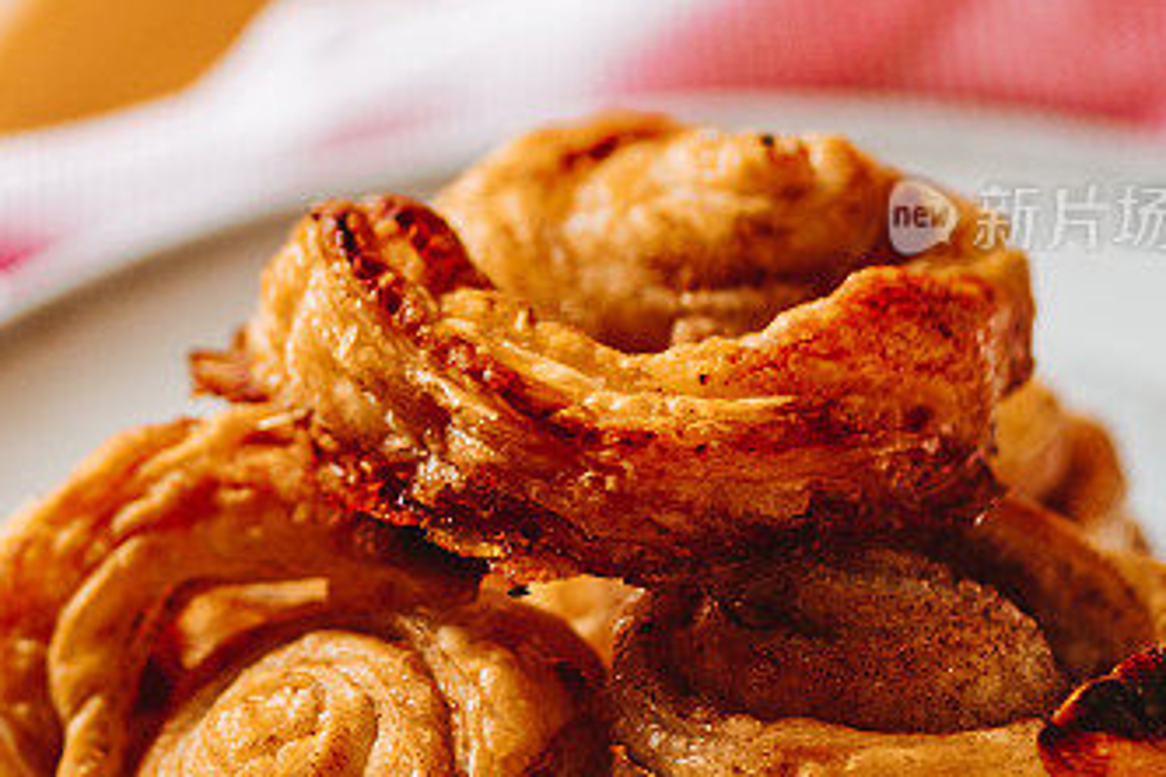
Estimate how far from the lens the spot at pixel (789, 442) is.
a: 1039 mm b: 723 mm c: 351 mm d: 504 mm
-> d
Say the depth of the baked pastry @ (649, 404).
a: 981 mm b: 506 mm
-> b
Tell me the distance from the camera to the spot at pixel (425, 106).
a: 1281 mm b: 742 mm
-> b
For this image, determine the depth of the stack of pastries @ (639, 712).
a: 223 mm b: 339 mm c: 515 mm
-> c
What's the distance from my viewpoint to the spot at pixel (498, 715)?
a: 781 mm b: 512 mm
-> b
What's the distance from my viewpoint to the spot at pixel (138, 320)?
a: 666 mm b: 2530 mm c: 1298 mm
-> a
